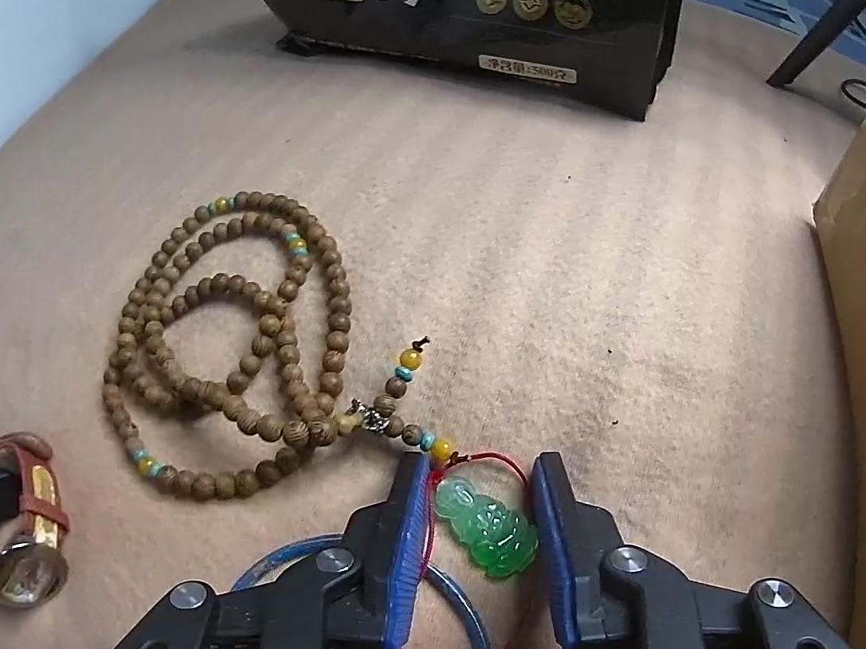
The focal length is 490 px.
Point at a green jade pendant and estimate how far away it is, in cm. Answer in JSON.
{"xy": [497, 536], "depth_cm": 11.0}
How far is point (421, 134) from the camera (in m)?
0.192
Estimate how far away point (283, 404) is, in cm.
13.0
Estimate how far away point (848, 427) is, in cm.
12.0
